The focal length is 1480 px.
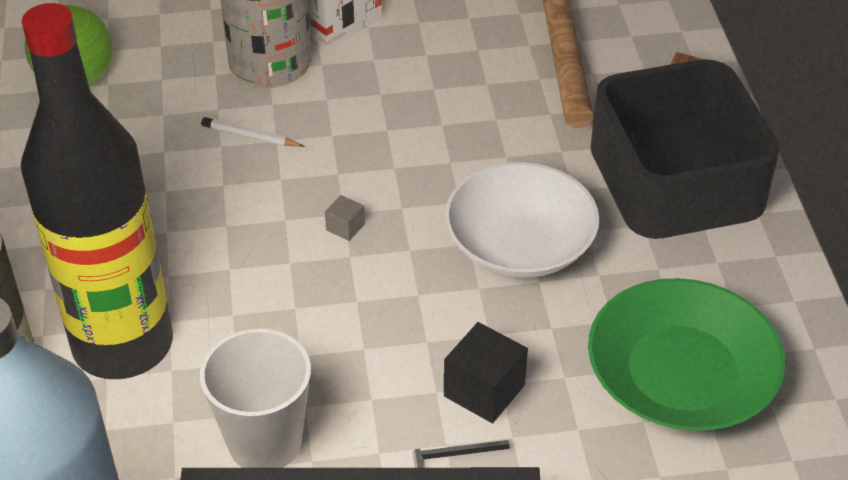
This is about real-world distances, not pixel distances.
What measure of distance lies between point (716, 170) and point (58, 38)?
51.6 cm

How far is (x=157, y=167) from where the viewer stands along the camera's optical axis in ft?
4.042

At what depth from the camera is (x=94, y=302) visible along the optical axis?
3.333ft

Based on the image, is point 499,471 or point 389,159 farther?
point 389,159

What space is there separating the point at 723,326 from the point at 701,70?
0.242 meters

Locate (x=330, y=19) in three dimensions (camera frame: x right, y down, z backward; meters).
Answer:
(-0.083, -0.196, -1.318)

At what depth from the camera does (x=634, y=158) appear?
1147mm

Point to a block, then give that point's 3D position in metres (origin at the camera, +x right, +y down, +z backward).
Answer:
(345, 217), at (-0.062, -0.018, -1.160)

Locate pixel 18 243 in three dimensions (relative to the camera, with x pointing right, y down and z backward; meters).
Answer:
(-0.321, 0.003, -1.172)

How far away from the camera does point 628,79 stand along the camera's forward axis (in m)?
1.214

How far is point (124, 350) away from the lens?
105.7 centimetres

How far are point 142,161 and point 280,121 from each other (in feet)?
0.402

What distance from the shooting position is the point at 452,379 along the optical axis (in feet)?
3.431

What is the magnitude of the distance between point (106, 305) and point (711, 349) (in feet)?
1.439

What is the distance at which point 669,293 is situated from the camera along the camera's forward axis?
1112mm

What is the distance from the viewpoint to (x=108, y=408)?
106.0 centimetres

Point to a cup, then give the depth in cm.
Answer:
(257, 386), 103.6 cm

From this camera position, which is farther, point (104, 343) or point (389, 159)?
point (389, 159)

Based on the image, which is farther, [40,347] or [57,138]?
[57,138]
